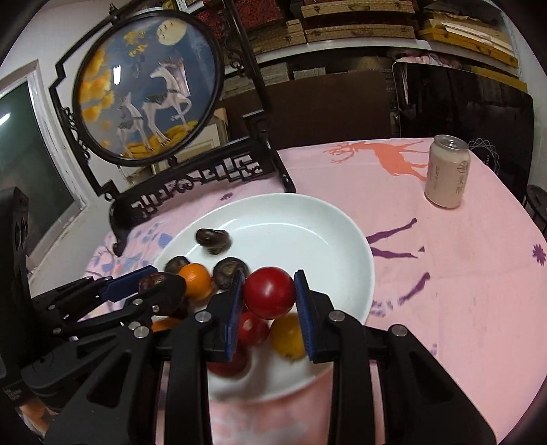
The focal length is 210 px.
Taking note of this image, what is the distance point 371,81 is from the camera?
28.11 inches

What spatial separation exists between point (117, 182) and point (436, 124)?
5.994 ft

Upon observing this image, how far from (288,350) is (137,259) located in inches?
12.51

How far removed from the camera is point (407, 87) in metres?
0.617

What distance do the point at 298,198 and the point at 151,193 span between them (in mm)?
304

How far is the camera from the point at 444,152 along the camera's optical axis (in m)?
0.184

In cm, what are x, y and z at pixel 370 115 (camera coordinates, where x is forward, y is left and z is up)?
(81.5, -47.0, 50.6)

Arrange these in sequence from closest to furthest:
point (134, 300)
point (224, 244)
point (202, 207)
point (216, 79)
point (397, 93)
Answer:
point (134, 300)
point (224, 244)
point (216, 79)
point (202, 207)
point (397, 93)

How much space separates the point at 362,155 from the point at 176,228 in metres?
0.387

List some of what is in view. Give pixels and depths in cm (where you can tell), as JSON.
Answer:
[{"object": "framed deer screen", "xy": [147, 99], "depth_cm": 27.4}, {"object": "red tomato", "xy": [269, 293], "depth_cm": 11.2}, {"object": "can", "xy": [447, 171], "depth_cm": 18.9}, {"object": "pink tabletop", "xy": [462, 274]}]

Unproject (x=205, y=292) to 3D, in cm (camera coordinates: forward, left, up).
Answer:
(20.2, 6.7, -7.2)

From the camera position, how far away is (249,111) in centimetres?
98.1

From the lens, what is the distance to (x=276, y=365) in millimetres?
143

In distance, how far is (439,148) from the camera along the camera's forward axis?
0.191m

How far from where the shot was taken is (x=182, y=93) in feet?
0.943

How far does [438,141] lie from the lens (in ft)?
0.638

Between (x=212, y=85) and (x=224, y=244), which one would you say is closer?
(x=224, y=244)

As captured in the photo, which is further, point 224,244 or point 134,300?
point 224,244
